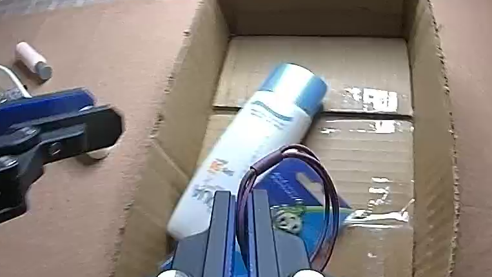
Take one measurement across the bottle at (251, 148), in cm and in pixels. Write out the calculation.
True size ≈ 14.6 cm
Opposite edges: (178, 240), (312, 73)
Size in the image = √((312 - 178)² + (240 - 73)²) = 214 px
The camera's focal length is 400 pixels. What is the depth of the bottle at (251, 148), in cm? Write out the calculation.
Depth = focal length × true size / size in the image = 400 × 14.6 / 214 = 27.3 cm
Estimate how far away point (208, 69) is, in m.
0.312
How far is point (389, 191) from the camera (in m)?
0.247
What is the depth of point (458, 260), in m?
0.212
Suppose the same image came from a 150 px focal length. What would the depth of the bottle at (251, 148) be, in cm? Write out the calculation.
Depth = focal length × true size / size in the image = 150 × 14.6 / 214 = 10.2 cm
